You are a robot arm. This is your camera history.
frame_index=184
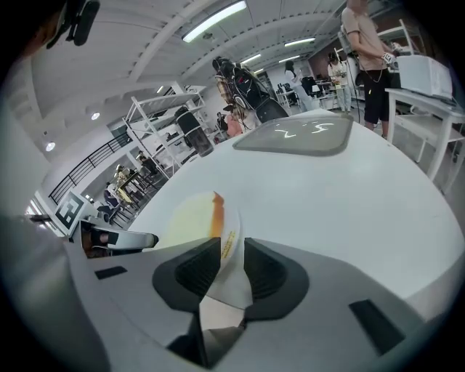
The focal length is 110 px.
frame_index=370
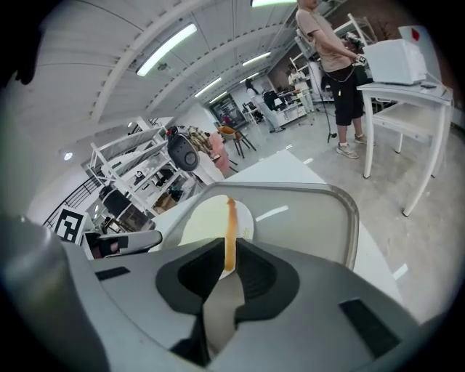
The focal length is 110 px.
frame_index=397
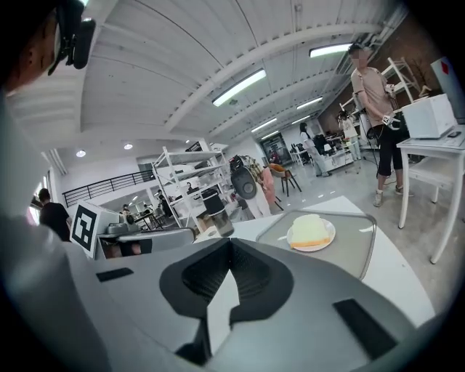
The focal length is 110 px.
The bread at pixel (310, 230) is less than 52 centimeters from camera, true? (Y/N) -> Y
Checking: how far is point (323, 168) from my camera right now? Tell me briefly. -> Estimated at 249.7 centimeters.
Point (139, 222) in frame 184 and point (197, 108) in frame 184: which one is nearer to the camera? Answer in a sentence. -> It looks like point (139, 222) in frame 184 is nearer.
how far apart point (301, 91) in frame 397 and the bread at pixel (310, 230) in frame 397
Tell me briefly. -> Around 502.1 centimeters, point to point.
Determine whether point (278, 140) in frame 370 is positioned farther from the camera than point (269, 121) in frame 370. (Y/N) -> N
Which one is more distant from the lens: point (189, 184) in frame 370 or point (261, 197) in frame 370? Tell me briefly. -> Farther: point (189, 184) in frame 370
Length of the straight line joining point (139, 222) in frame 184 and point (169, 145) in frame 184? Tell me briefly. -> About 175.9 centimeters, straight-line.
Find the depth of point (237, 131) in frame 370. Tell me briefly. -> 226.0 centimeters or so.
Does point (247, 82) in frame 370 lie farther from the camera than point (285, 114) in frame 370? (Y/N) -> N
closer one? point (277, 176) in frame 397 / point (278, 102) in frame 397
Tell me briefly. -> Point (277, 176) in frame 397, by the look of it.
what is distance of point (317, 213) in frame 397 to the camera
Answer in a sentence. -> That's 37.1 centimeters.
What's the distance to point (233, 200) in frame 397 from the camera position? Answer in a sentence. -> It's about 391.9 centimeters away.
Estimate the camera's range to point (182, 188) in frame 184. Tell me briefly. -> 37.0 centimeters.
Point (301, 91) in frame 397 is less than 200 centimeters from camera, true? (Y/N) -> N
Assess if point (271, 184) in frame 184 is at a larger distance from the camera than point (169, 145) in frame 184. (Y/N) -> N
